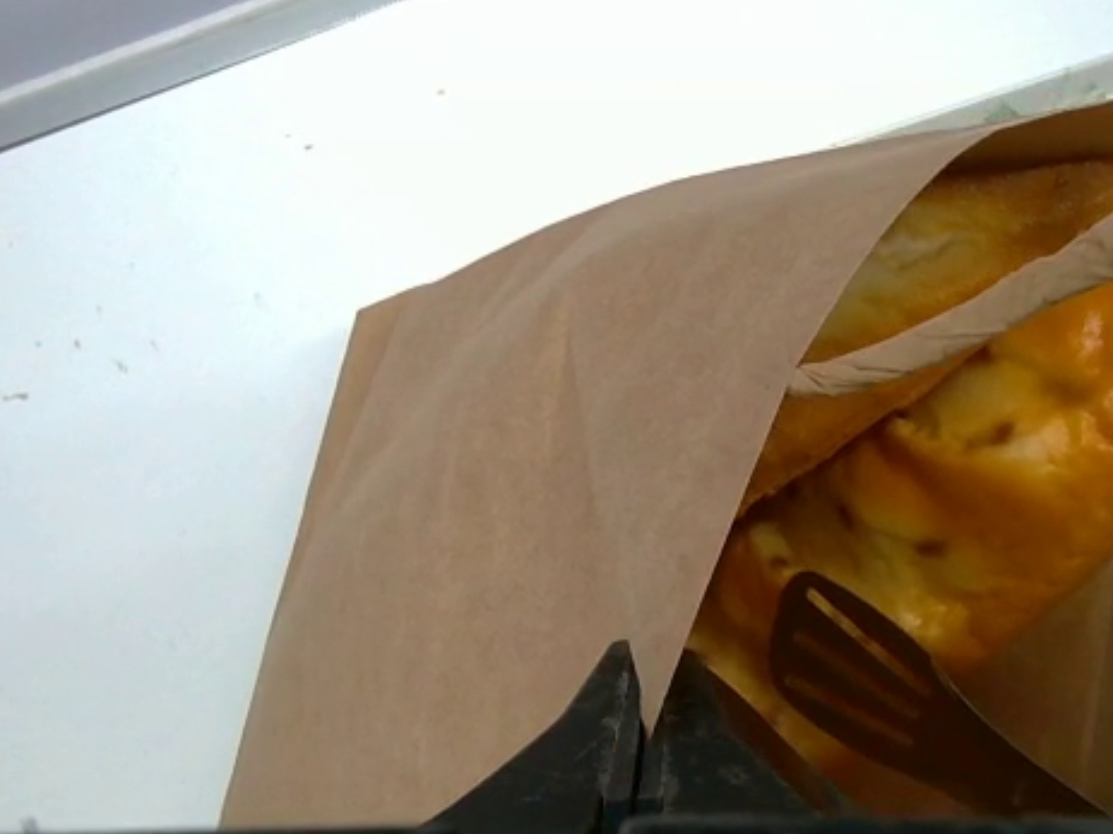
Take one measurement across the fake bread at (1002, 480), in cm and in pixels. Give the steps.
True size ≈ 6.2 cm
Edge pixels: (922, 397), (1090, 571)
Size in the image = √((1090 − 922)² + (571 − 397)²) = 242 px
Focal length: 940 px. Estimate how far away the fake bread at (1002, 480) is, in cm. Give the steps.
Distance = focal length × true size ÷ size in the image = 940 × 6.2 ÷ 242 = 24.1 cm
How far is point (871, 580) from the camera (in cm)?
24.9
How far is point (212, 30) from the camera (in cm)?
48.4
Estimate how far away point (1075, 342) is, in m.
0.217
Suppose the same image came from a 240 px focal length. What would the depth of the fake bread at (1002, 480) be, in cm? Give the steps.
Distance = focal length × true size ÷ size in the image = 240 × 6.2 ÷ 242 = 6.1 cm
